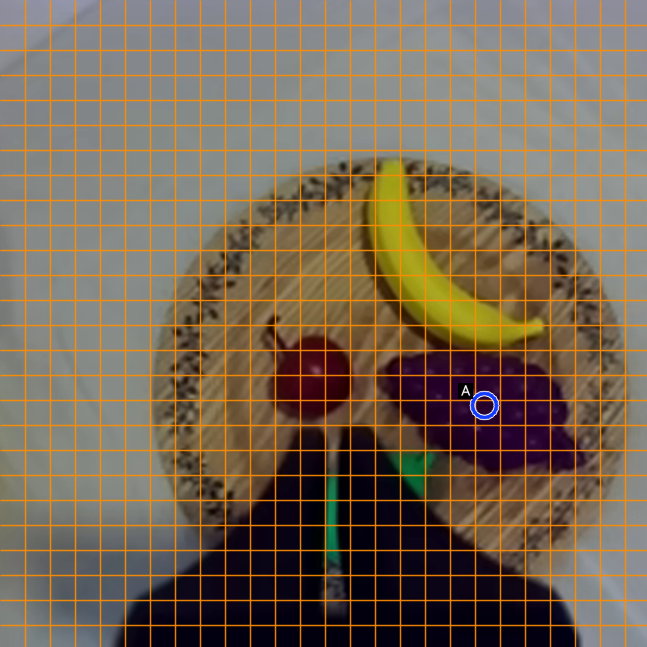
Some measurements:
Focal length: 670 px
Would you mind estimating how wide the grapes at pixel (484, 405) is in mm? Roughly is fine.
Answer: 73 mm
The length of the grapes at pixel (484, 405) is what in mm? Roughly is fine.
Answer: 116 mm
